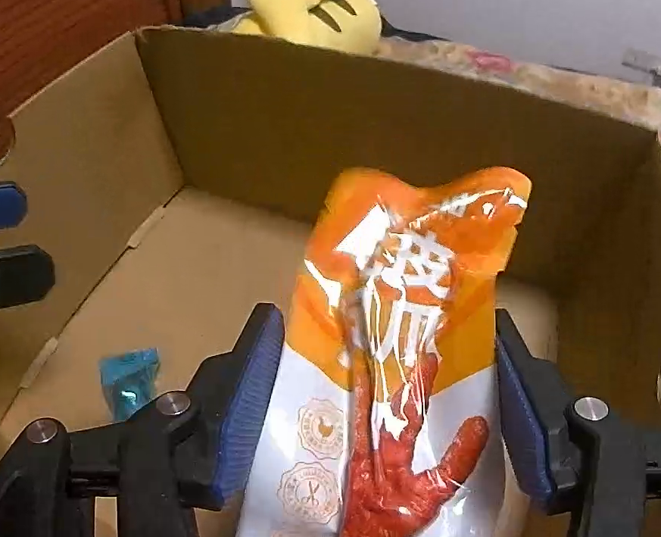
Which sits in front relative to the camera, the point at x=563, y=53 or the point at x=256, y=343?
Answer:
The point at x=256, y=343.
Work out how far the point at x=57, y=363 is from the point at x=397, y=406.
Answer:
About 9.1 inches.
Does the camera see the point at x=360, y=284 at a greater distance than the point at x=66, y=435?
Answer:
Yes.
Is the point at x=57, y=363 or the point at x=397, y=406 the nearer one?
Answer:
The point at x=397, y=406.
